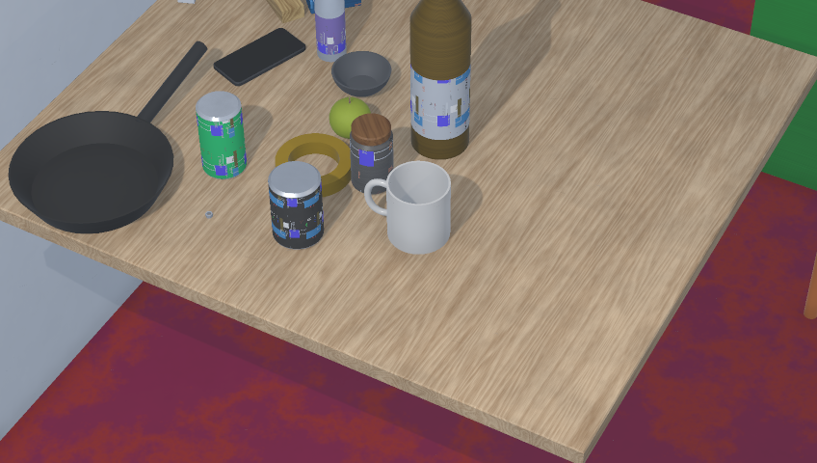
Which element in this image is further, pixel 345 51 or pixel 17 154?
pixel 345 51

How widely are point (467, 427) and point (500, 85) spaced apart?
2.929 ft

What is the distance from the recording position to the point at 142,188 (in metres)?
2.685

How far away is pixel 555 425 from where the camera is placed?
7.780 feet

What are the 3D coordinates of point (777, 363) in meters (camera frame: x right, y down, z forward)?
(0.731, 0.260, 3.614)

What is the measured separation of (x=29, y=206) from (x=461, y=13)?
2.218 ft

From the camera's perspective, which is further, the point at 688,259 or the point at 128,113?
the point at 128,113

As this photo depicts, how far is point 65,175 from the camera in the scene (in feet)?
8.881

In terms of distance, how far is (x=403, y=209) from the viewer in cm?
253.6

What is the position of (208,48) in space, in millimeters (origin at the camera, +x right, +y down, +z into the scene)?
(-319, -292, 2917)

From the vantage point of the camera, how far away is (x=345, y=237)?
2616 millimetres

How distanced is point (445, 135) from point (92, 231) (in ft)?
1.749

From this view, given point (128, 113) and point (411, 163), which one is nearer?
point (411, 163)

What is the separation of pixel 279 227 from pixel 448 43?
351 mm

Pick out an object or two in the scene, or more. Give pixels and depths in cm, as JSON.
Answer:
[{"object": "jar", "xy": [371, 150], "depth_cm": 260.9}]

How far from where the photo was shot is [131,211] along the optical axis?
8.506 feet

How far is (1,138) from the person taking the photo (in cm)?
314.5

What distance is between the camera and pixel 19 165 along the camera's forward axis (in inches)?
105.53
